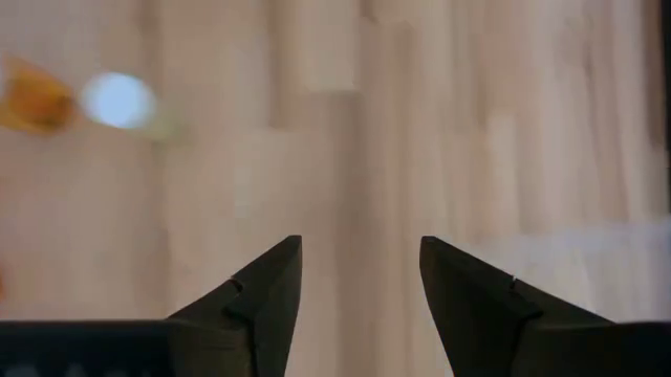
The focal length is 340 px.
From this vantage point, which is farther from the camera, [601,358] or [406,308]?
[406,308]

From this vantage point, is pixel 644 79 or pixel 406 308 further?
pixel 644 79

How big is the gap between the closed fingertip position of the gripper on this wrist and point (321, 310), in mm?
141

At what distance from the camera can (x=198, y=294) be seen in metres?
0.224

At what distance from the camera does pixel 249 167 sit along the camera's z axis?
23.0cm

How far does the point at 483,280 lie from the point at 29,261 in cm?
26.4

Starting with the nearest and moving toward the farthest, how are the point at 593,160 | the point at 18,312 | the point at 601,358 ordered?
the point at 601,358, the point at 18,312, the point at 593,160

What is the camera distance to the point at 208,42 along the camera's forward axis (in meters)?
0.229

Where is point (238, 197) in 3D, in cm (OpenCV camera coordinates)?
(-6.4, 0.4, 22.9)

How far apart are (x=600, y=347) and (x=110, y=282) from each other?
25.2cm

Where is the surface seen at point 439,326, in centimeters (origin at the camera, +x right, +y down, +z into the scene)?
(2.9, 3.7, 9.2)

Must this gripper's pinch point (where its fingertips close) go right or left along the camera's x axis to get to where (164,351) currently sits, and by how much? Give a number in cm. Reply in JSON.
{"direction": "left", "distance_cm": 2.8}

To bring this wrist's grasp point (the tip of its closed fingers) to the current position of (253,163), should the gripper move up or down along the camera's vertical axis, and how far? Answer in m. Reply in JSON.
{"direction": "up", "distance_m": 0.037}

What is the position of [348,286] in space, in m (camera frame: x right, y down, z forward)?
(0.010, 0.066, 0.237)

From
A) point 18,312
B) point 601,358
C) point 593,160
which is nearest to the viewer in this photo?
point 601,358

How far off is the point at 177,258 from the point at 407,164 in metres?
0.169

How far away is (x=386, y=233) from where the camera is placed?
241mm

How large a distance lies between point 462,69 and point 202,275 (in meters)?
0.235

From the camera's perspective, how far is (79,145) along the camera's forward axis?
0.218 metres

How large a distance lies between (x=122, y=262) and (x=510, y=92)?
29.8 centimetres

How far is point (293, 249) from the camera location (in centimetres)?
9.2

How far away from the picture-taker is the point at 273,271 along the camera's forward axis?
0.078m

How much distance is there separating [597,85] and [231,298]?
1.049 feet

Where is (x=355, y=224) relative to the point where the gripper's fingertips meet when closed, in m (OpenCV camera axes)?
(0.005, 0.005, 0.129)

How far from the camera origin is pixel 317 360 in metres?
0.232

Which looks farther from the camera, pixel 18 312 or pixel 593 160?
pixel 593 160

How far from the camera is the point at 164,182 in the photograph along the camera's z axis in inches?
8.80
